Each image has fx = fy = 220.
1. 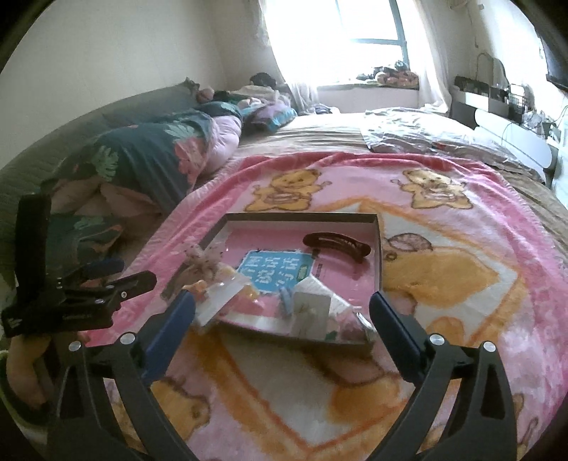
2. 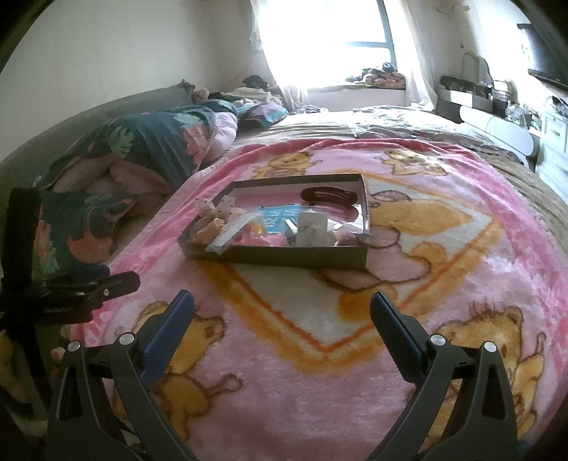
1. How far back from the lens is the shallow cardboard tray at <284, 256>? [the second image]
28.5 centimetres
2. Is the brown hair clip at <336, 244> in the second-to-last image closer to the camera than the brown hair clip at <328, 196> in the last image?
yes
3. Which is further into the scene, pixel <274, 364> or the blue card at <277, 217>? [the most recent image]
the blue card at <277, 217>
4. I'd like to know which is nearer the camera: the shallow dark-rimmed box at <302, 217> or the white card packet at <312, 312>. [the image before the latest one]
the white card packet
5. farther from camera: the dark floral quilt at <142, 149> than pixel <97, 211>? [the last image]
yes
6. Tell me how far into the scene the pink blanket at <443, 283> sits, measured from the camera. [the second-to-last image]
24.1 centimetres
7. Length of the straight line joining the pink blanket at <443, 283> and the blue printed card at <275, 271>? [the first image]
25.8 centimetres
